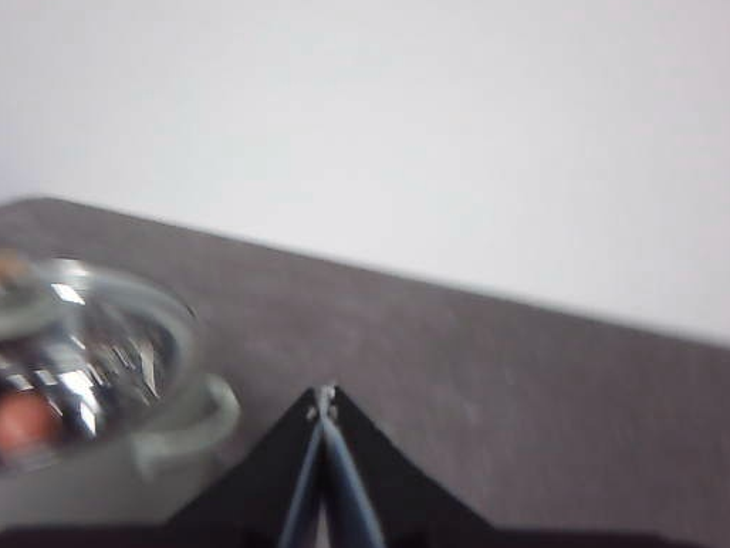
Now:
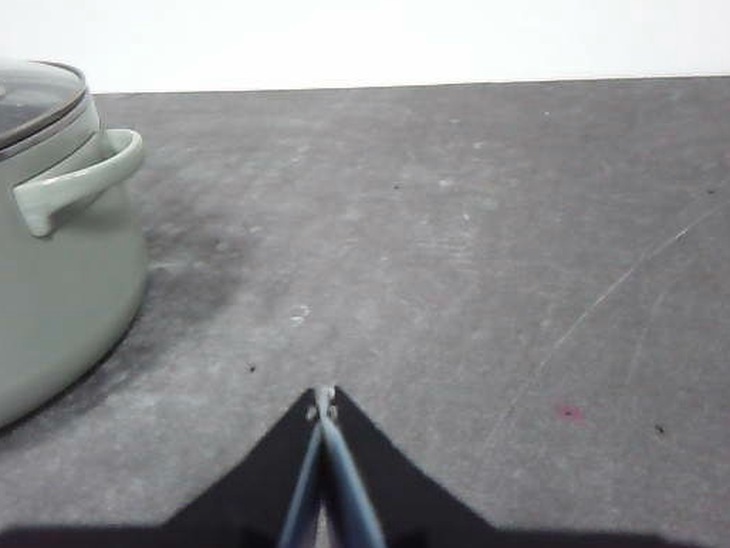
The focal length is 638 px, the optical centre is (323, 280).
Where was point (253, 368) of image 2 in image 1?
out of view
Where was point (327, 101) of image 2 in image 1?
[381, 285]
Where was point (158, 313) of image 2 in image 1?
hidden
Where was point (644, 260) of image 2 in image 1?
out of view
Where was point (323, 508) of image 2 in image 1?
on the gripper
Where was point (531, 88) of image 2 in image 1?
[566, 315]
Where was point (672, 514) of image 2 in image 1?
out of view
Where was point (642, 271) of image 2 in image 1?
out of view
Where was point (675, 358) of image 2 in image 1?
out of view
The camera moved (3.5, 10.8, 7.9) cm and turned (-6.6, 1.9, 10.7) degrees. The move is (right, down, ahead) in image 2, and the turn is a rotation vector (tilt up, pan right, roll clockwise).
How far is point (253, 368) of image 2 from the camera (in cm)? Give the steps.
In image 1: out of view, so can't triangulate
Depth by eye ≈ 34.7 cm
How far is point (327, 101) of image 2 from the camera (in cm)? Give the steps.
In image 1: (381, 285)
Lens distortion: small
Corrected for the turn = (381, 285) rotated by (6.6, -1.9, -10.7) degrees = (353, 203)
Disparity in y = 203 − 101 = 102 px
Pixels from centre = 203 − 280 = -77 px
Depth = (focal length × move down − pixels from centre × move ahead) ÷ disparity = (638 × 10.8 − (-77) × 7.9) ÷ 102 = (6890.4 − (-608.3)) ÷ 102 = 7498.7 ÷ 102 = 73.5 cm
